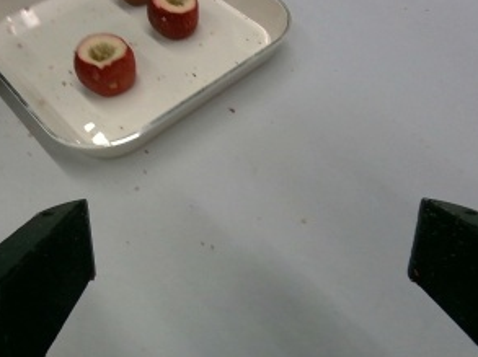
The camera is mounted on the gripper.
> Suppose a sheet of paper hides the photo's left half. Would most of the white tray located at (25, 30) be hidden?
yes
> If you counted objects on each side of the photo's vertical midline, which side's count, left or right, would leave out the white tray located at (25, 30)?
right
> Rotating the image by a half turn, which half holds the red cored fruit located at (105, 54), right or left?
right
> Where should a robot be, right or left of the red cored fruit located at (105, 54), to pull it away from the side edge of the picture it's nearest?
right
